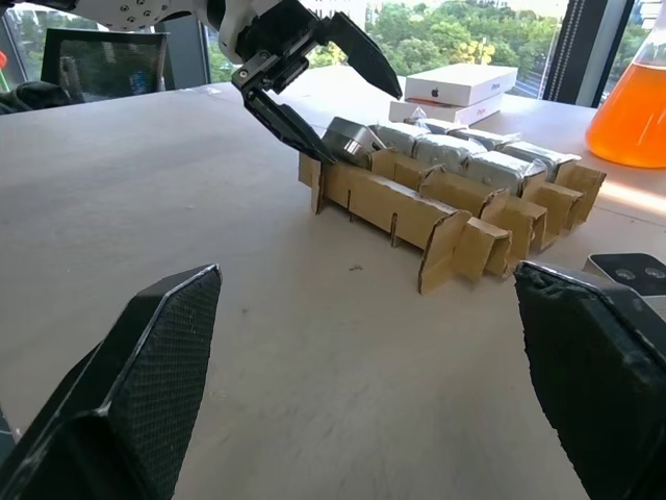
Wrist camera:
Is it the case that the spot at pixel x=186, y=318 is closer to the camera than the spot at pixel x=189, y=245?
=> yep
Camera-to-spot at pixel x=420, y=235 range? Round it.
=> 25 centimetres
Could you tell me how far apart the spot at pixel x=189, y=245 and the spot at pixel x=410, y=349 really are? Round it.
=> 16 centimetres
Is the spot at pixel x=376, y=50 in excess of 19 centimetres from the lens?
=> yep
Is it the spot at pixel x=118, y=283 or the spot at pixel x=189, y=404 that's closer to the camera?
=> the spot at pixel x=189, y=404
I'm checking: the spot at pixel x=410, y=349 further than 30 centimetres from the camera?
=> nope
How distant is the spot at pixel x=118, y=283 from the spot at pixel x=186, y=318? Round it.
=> 18 centimetres
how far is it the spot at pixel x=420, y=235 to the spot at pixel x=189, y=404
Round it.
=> 19 centimetres
